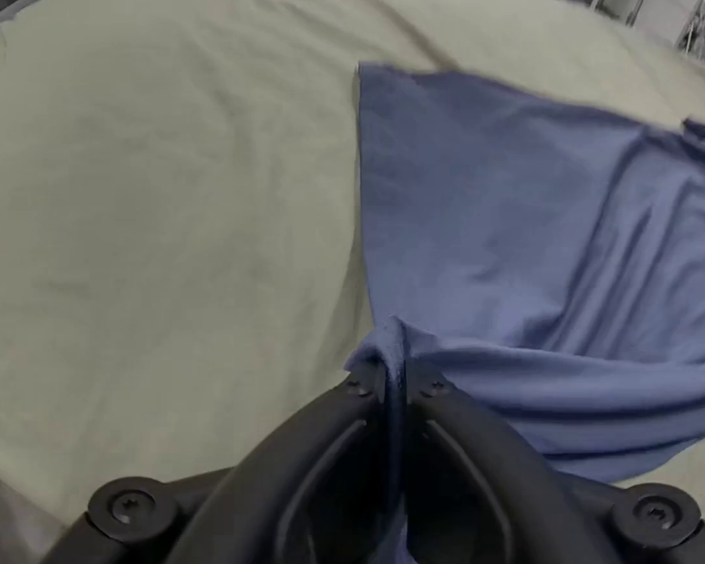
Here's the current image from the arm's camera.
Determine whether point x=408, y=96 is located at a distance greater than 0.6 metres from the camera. no
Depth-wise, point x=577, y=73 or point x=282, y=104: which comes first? point x=282, y=104
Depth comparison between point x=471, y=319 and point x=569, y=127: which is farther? point x=569, y=127
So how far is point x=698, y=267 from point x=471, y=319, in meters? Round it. 0.23
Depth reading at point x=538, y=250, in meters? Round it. 0.22
